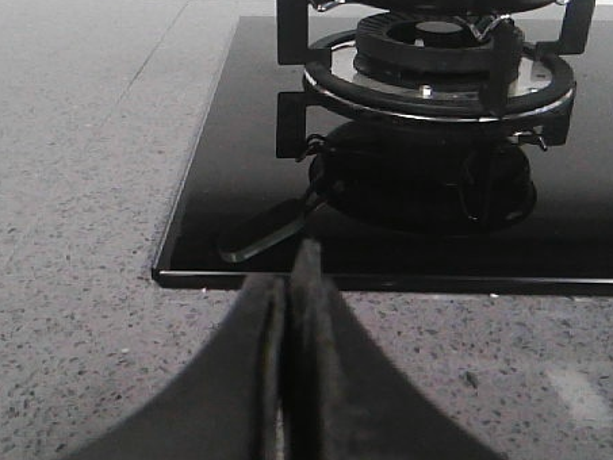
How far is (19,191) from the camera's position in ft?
1.021

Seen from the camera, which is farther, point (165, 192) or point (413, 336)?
point (165, 192)

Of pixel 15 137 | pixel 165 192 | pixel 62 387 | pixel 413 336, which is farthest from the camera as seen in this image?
pixel 15 137

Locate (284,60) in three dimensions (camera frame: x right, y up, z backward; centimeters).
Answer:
(-1.4, 11.1, -42.7)

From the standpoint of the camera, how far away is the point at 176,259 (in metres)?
0.258

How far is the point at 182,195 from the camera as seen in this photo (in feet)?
0.997

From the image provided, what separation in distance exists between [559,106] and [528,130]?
0.154 feet

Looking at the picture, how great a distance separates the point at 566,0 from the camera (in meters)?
0.434

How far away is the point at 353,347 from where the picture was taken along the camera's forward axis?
0.312ft

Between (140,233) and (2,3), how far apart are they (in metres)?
0.484

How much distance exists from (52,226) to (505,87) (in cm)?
26.2

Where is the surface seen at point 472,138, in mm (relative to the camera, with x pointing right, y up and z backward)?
(91, 50, -361)

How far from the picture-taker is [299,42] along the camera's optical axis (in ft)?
1.385

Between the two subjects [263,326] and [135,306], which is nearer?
[263,326]

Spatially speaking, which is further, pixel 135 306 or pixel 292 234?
pixel 292 234

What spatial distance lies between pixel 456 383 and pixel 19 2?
615 millimetres

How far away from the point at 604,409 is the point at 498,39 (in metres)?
0.225

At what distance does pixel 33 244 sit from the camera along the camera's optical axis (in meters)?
0.272

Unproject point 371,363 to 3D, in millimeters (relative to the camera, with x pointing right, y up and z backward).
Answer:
(9, -18, -91)

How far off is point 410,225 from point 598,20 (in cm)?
43.5

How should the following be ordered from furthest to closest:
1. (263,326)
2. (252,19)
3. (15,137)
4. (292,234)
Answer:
(252,19) → (15,137) → (292,234) → (263,326)

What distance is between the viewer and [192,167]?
32.9 cm

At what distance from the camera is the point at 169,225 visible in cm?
28.1
